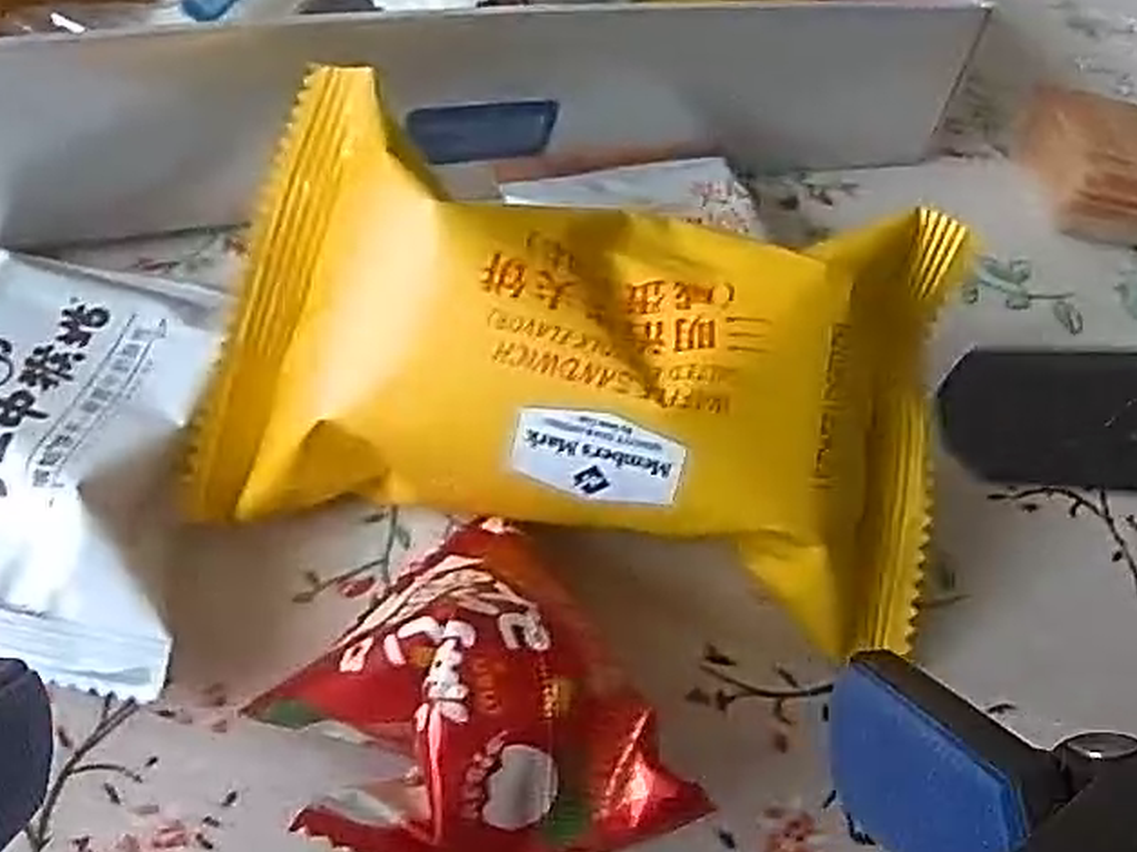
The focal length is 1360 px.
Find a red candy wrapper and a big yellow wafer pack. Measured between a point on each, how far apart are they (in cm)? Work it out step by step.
Red candy wrapper: pixel (492, 715), depth ≈ 15.8 cm
Big yellow wafer pack: pixel (568, 372), depth ≈ 18.7 cm
Offset in the image plane ≈ 4.2 cm
Depth offset = 18.7 - 15.8 = 2.9 cm
Distance = √(offset in the image plane² + depth offset²) = √(4.2² + 2.9²) = 5.1 cm
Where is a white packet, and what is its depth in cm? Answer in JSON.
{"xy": [22, 479], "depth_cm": 19.4}
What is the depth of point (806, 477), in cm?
18.7
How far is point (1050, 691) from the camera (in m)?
0.21
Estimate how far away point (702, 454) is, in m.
0.18
